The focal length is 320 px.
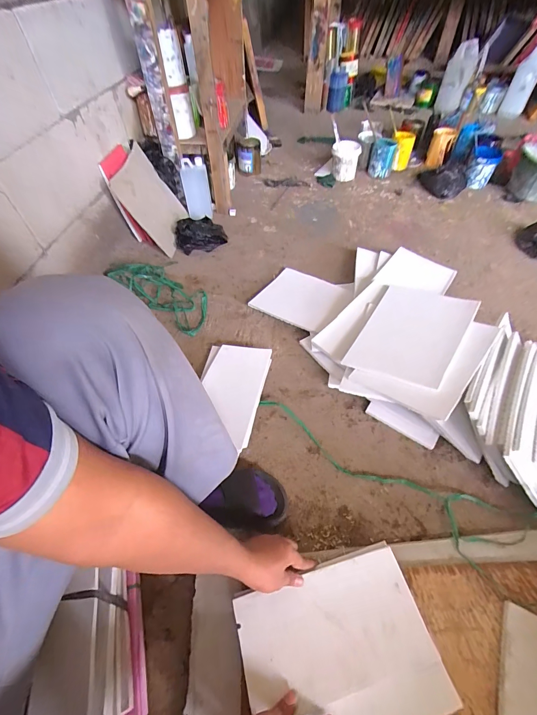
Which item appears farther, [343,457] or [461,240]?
[461,240]

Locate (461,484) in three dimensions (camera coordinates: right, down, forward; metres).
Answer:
(0.397, 0.262, 0.651)

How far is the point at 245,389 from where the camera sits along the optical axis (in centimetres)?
76.4

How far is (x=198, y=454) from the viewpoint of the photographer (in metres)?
0.484

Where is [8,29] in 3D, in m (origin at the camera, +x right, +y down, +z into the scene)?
(-0.483, -0.610, 0.587)

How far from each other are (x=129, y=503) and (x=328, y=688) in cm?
42.9

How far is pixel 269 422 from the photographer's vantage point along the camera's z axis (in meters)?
0.762

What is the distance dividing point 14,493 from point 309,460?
22.15 inches

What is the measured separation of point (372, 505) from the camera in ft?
2.105

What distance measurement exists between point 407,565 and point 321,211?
114.9 centimetres

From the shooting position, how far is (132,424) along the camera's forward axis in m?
0.349

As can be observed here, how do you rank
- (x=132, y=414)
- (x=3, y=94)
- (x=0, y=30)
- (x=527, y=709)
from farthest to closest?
(x=3, y=94) > (x=0, y=30) > (x=527, y=709) > (x=132, y=414)

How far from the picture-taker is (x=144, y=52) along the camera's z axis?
907mm

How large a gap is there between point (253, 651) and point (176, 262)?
1.056m

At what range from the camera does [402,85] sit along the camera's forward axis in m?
1.894

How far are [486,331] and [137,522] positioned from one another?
0.762 metres

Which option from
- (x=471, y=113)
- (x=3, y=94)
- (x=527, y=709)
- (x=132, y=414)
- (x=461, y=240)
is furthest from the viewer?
(x=471, y=113)

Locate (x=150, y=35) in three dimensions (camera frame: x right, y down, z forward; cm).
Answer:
(-31.2, -84.8, 83.3)

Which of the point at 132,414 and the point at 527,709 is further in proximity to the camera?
the point at 527,709

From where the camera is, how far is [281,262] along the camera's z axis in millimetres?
1114

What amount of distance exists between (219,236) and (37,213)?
544 millimetres

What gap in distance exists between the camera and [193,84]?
3.684 feet

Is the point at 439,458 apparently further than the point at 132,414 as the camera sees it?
Yes
